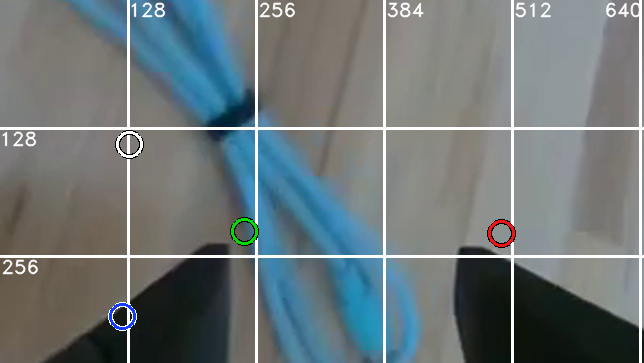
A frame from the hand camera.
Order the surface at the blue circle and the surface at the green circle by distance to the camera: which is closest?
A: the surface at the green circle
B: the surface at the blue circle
B
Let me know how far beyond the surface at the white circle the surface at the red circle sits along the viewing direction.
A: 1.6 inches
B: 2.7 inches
B
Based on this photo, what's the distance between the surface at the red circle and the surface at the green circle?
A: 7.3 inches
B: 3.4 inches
B
